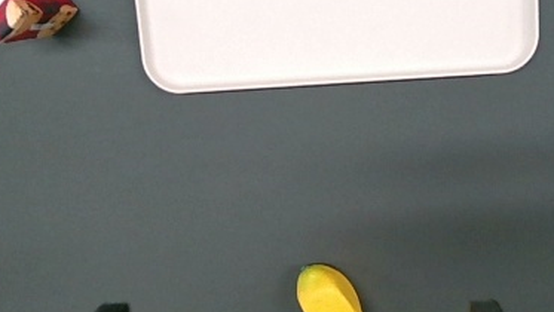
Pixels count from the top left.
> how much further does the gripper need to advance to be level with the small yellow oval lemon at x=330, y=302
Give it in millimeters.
368
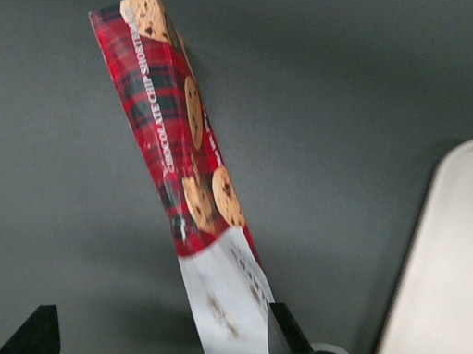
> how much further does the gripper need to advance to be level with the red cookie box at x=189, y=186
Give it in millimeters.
39
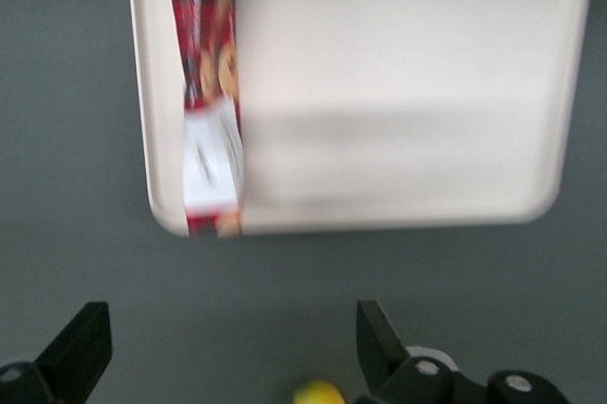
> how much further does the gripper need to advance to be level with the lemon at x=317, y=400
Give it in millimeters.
225
